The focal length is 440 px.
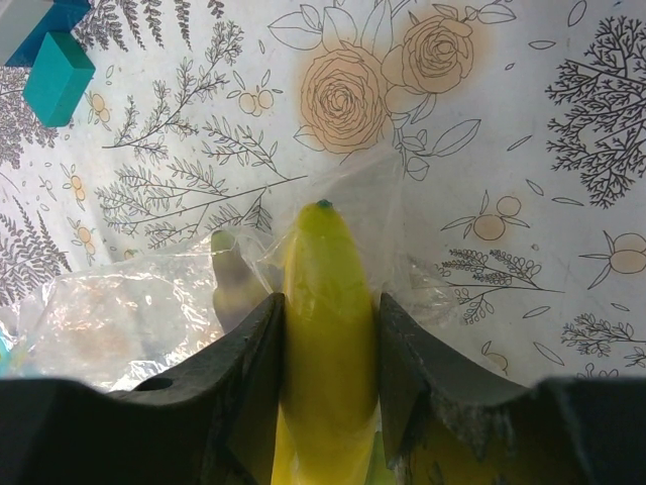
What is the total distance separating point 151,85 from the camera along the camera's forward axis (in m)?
0.225

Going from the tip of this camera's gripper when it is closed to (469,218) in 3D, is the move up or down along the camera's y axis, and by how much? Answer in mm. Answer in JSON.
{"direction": "up", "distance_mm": 29}

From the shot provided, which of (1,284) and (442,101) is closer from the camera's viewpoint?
(442,101)

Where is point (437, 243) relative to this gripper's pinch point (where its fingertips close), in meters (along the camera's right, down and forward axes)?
(0.045, -0.020, 0.030)

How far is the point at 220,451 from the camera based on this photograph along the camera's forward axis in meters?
0.065

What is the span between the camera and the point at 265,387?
0.103m

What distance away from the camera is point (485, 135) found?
0.516 feet

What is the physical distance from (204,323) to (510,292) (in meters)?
0.171

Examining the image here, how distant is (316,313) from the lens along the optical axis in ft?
0.420

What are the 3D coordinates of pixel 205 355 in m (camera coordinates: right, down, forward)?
(-0.025, 0.024, 0.092)

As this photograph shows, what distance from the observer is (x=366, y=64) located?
16.9 centimetres

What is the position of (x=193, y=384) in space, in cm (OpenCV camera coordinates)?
(-2.2, 2.4, 7.3)

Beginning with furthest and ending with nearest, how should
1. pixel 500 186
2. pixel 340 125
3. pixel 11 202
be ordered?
1. pixel 11 202
2. pixel 340 125
3. pixel 500 186

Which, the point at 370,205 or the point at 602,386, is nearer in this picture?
the point at 602,386

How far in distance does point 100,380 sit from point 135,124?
0.223 metres

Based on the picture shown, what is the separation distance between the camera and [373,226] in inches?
7.31

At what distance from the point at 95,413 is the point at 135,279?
10.01 inches

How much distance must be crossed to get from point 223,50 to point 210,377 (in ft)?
0.543

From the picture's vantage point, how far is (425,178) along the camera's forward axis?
173 millimetres

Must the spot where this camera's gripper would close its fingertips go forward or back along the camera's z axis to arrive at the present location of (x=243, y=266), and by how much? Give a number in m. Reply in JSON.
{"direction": "forward", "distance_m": 0.068}

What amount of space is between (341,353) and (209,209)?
13.5 cm

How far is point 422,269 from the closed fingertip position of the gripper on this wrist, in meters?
0.055

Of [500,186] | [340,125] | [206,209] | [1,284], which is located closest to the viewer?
[500,186]

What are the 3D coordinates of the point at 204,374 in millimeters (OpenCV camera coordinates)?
(-22, 24, 80)

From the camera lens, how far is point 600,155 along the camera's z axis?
0.142m

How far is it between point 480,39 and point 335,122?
2.49 inches
